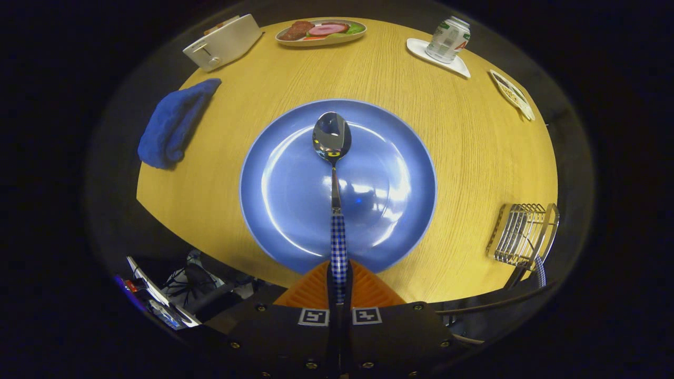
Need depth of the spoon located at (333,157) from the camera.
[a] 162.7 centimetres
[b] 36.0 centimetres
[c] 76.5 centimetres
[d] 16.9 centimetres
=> d
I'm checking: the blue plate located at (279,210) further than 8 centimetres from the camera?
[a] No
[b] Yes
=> b
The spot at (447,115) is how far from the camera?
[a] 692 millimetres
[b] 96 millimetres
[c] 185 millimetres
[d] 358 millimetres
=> c
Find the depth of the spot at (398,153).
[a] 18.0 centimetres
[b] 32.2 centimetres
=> a
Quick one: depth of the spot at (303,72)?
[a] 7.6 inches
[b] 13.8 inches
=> a
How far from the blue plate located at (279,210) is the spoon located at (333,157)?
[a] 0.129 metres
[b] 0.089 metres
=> b
